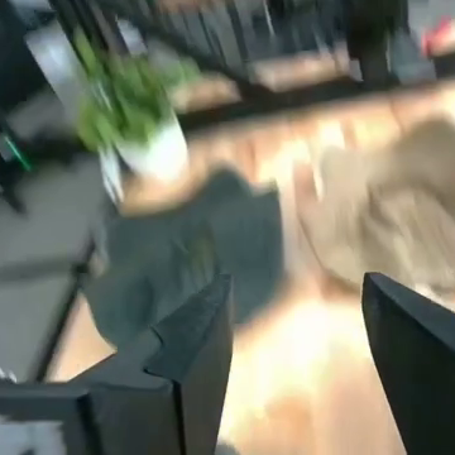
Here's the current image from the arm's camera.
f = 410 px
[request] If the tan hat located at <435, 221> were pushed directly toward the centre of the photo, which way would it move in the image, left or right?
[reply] left
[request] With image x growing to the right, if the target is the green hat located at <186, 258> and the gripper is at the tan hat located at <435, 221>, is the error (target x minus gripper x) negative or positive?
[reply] negative
